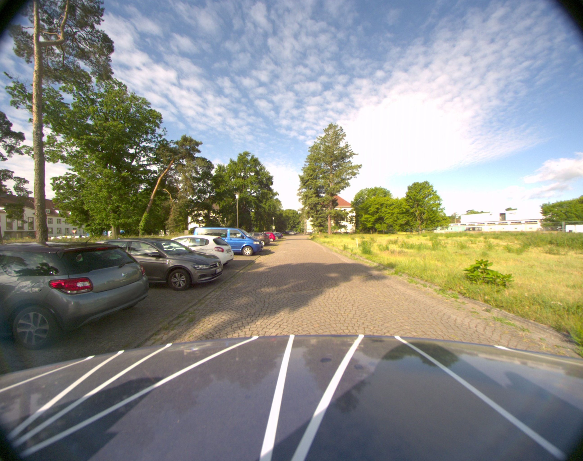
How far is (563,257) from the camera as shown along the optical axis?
9.79m

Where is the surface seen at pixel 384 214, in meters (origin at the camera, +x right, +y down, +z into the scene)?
(24.33, -4.77, 54.34)

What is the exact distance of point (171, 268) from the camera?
570 centimetres

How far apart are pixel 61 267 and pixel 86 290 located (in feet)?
2.04

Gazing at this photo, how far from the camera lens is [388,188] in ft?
242

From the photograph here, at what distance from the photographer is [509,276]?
6470mm

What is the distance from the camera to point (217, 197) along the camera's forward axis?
57165mm

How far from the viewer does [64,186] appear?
4716 cm

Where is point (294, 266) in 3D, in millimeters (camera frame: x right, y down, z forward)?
(95, 1562, 9500)

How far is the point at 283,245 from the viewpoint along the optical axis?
23301 mm

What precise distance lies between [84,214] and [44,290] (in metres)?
69.3

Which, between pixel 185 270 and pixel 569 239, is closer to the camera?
pixel 185 270

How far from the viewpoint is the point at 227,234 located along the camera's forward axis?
13.9 meters

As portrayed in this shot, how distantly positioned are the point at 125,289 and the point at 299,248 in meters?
16.1

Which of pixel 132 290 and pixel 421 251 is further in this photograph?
pixel 421 251

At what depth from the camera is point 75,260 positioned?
3.26 metres

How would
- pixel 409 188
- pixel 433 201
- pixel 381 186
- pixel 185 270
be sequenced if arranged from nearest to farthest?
1. pixel 185 270
2. pixel 433 201
3. pixel 409 188
4. pixel 381 186

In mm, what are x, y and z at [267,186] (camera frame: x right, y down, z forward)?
(-8392, -15322, 68403)

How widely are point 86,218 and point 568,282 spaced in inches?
2970

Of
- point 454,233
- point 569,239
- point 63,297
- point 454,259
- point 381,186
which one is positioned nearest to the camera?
point 63,297

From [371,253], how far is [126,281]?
11.0 m

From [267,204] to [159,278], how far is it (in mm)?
58717

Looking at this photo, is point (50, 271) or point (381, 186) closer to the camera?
point (50, 271)
